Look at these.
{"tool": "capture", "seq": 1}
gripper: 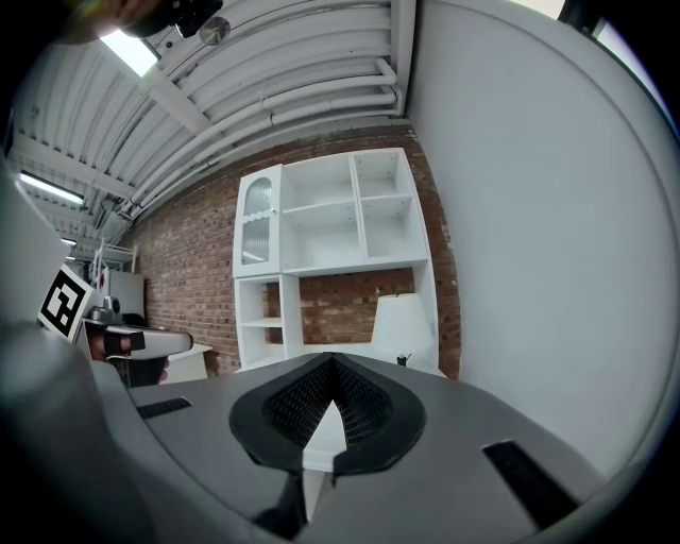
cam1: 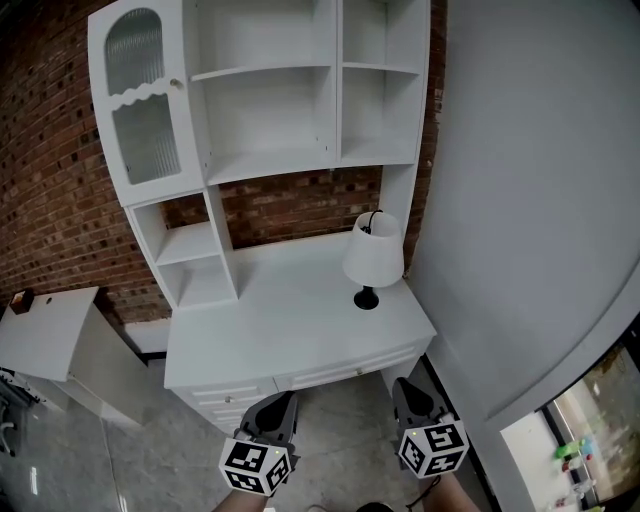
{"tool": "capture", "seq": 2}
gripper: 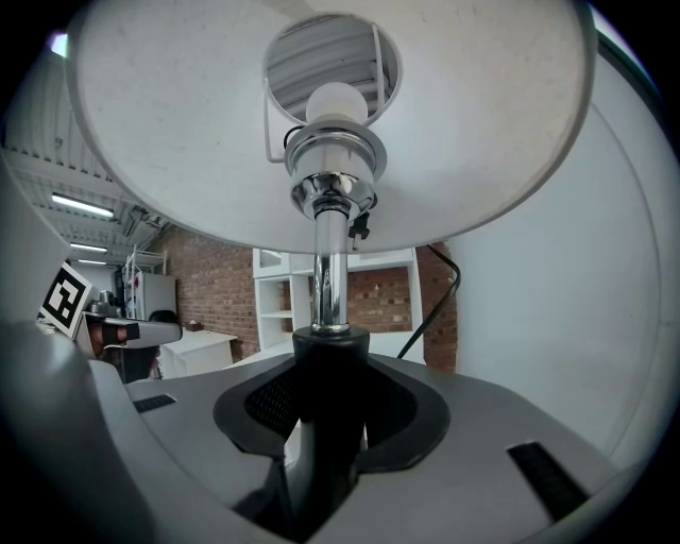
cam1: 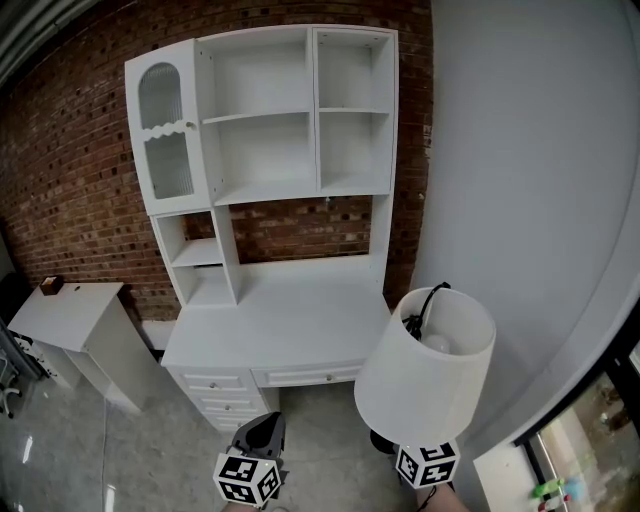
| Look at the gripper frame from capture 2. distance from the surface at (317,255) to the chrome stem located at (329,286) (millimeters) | 17 |
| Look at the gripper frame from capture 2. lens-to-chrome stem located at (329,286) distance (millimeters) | 78 |
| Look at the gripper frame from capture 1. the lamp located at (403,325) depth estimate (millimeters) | 445 |
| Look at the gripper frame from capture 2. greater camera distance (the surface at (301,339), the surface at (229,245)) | surface at (229,245) |
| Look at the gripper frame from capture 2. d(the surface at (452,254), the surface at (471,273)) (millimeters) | 245 |
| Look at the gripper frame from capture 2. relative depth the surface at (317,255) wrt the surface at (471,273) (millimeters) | -638 |
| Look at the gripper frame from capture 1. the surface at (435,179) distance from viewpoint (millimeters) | 993 |
